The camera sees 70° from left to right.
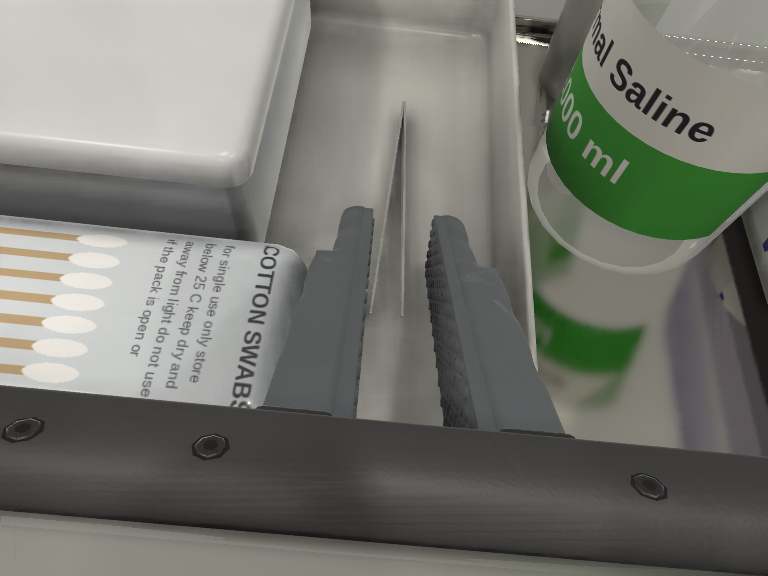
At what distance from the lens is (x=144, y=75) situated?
18.3 cm

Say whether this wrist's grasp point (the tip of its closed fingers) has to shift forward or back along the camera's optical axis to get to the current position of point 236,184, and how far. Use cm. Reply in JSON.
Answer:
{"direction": "back", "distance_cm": 2.8}

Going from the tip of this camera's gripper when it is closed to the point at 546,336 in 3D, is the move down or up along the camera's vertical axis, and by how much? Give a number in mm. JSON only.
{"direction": "down", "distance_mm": 39}

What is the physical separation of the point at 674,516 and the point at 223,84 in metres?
0.176

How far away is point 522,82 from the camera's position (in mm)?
313

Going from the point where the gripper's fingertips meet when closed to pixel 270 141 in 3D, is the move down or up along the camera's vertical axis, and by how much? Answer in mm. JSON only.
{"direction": "up", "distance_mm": 44}

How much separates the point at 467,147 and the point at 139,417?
0.239 meters

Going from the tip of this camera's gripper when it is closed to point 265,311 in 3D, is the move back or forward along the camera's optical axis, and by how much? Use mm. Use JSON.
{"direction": "back", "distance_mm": 34}

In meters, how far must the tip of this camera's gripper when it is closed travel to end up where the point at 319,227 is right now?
0.057

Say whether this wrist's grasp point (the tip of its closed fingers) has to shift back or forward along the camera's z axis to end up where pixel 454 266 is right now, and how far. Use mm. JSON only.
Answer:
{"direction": "back", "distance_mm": 47}

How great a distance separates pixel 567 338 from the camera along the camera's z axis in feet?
0.779

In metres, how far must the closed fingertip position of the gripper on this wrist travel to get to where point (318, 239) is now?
0.054

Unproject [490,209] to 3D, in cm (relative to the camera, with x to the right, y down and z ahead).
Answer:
(5.1, -3.7, 26.0)

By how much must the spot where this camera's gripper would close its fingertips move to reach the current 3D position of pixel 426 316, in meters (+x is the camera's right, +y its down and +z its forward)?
(0.012, 0.030, 0.026)

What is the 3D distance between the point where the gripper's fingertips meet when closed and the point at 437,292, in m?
0.047

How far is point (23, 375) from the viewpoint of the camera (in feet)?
0.517

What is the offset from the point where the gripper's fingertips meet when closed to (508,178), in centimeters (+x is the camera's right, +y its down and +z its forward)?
(4.8, -3.0, 3.0)

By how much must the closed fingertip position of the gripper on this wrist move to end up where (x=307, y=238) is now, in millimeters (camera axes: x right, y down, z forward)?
(-41, -5, 40)

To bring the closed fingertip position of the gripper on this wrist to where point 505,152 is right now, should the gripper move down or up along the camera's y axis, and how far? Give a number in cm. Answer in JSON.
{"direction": "up", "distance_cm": 4.4}

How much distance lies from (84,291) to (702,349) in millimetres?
245
